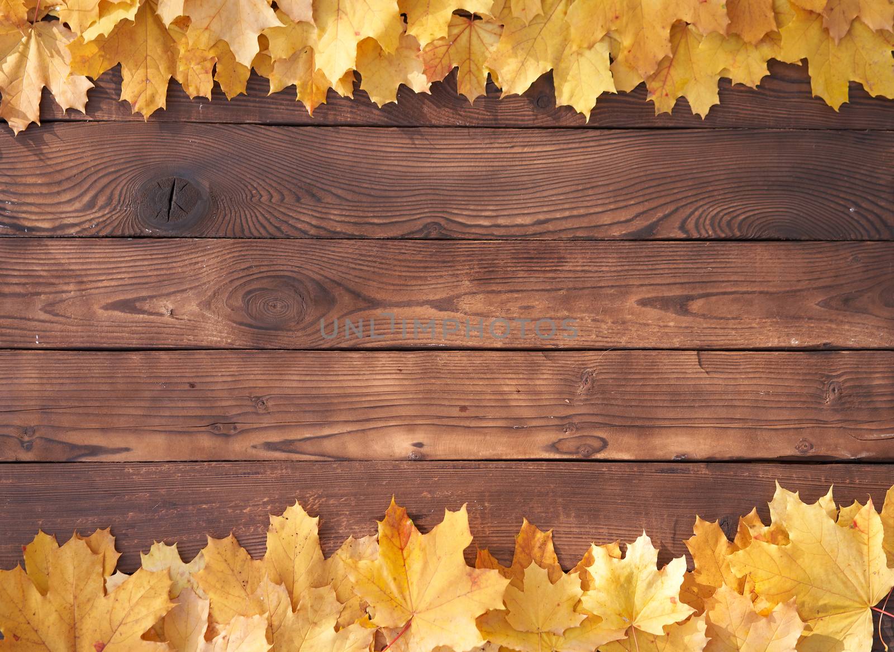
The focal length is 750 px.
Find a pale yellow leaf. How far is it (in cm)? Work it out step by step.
Position in the image: (427, 582)
Endpoints: (378, 539), (482, 639)
Apparent span = sqrt((482 - 378)**2 + (639 - 539)**2) = 144 px
True span ~ 13.2 cm
Distance from the camera = focal length * true span / apparent span = 750 * 13.2 / 144 = 68.8 cm
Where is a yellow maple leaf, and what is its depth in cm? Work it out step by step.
Position in the image: (545, 617)
Endpoints: (483, 615), (622, 629)
Apparent span = sqrt((622 - 483)**2 + (629 - 615)**2) = 140 px
True span ~ 13.1 cm
Distance from the camera = focal length * true span / apparent span = 750 * 13.1 / 140 = 70.2 cm
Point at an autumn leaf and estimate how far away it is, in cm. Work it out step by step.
Position in the image: (636, 589)
Endpoints: (586, 570), (693, 609)
Apparent span = sqrt((693 - 586)**2 + (609 - 570)**2) = 114 px
True span ~ 10.7 cm
Distance from the camera = focal length * true span / apparent span = 750 * 10.7 / 114 = 70.4 cm
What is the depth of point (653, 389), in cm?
74.0
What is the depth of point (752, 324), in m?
0.742
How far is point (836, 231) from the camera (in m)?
0.744
